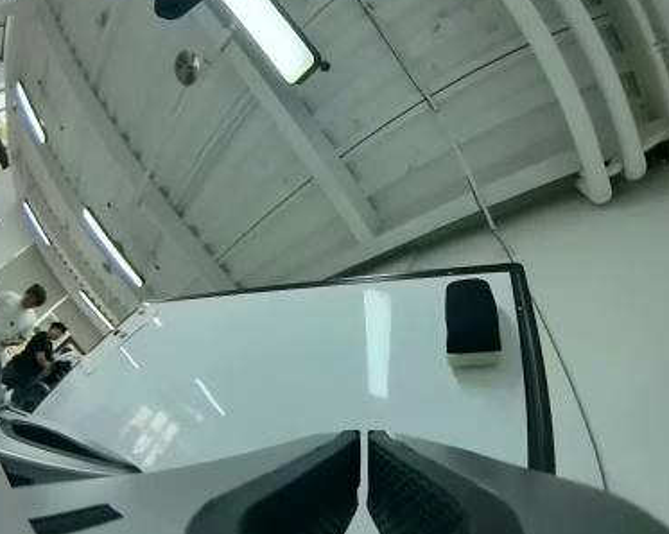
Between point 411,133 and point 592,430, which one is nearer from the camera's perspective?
point 592,430

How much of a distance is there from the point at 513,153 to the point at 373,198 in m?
0.848

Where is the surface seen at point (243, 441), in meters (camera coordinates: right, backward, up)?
(-0.110, -0.271, -0.198)

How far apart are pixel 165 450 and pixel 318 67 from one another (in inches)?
56.90

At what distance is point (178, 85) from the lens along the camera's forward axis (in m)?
1.781

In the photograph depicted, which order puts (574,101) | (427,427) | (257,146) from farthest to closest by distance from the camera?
(257,146) → (574,101) → (427,427)

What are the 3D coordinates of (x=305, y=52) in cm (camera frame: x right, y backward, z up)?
(-14.7, -108.3, 97.4)

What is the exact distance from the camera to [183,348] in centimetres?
52.0

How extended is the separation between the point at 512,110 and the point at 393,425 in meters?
1.530

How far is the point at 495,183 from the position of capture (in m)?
1.141

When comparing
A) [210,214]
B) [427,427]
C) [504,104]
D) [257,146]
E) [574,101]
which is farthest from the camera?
[210,214]

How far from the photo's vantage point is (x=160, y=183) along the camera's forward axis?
2.466m

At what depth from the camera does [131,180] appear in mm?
2359

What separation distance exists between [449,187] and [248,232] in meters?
1.646

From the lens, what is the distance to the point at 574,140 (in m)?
0.761

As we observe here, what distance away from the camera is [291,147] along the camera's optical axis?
1737 mm

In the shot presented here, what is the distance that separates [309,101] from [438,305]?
159.2cm

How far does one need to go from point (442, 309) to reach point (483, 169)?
1.317m

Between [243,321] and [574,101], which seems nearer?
[243,321]

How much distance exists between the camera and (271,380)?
1.131ft

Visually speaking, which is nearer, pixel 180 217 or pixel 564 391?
pixel 564 391

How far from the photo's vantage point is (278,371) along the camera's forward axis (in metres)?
0.355

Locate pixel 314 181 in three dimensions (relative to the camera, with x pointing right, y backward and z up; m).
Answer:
(-0.136, -1.805, 0.573)
